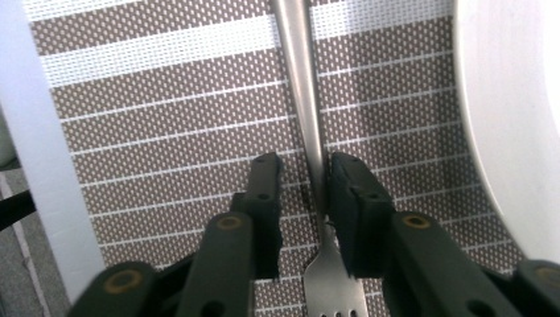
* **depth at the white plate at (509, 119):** 0.08 meters.
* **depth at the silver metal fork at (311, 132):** 0.10 meters.
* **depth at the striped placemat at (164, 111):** 0.11 meters.
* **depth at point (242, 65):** 0.10 meters.
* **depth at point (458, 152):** 0.11 meters.
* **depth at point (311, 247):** 0.11 meters.
